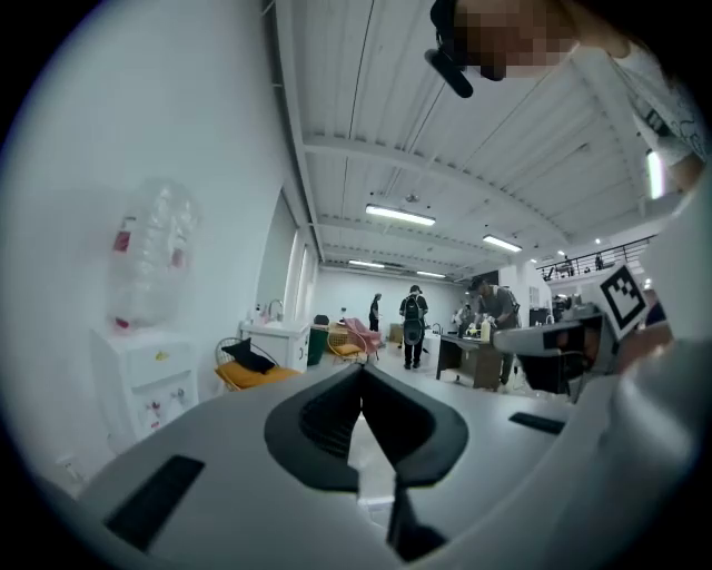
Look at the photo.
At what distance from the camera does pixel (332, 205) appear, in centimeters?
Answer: Estimated at 298.4 centimeters.
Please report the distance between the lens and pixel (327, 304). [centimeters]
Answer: 456.4 centimeters or so.
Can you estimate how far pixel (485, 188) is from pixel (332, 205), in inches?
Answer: roughly 100.3 inches
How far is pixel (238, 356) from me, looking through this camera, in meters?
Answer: That's 0.853 meters.
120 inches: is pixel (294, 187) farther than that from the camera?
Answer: No.
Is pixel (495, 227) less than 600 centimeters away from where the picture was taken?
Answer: Yes.
